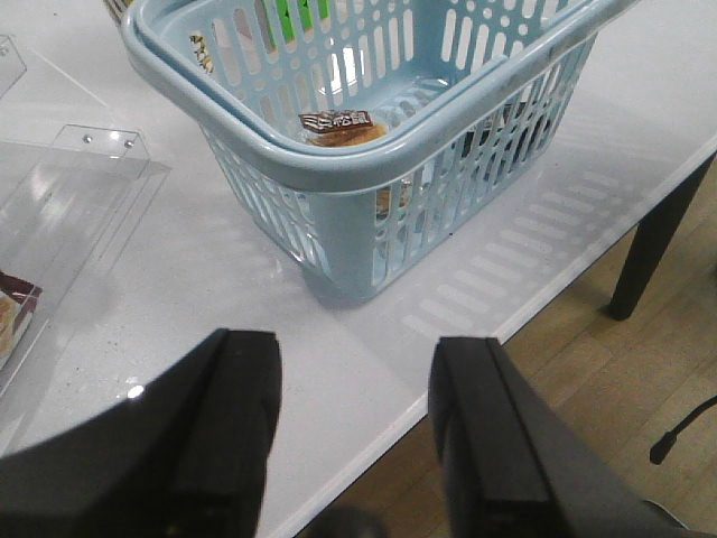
the surface at <110, 160> behind the surface at <346, 348> (depth) (mm): 136
the surface at <100, 198> behind the surface at <337, 307> (depth) (mm): 87
the surface at <457, 66> behind the surface at <141, 304> (depth) (mm): 109
depth reading for the surface at <140, 219> (mm): 493
spatial distance the surface at <110, 160> to the surface at <140, 219> (mm): 90
